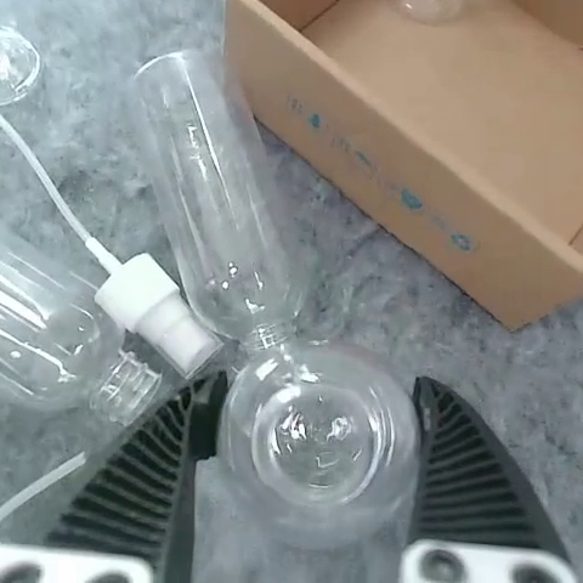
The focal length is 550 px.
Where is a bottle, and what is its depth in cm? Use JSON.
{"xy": [17, 321], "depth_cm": 19.0}
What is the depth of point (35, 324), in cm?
19.1
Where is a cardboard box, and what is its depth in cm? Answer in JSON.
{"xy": [481, 136], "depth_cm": 25.4}
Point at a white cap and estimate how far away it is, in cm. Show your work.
Position in the image: (139, 296)
Opposite edges: (115, 270), (202, 363)
Size in the image = √((202 - 115)² + (363 - 270)²) = 127 px
Physical size ≈ 4.4 cm
Distance from the camera = focal length × physical size / size in the image = 550 × 4.4 / 127 = 19.1 cm
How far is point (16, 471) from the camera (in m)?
0.17
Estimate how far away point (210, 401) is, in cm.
12.0
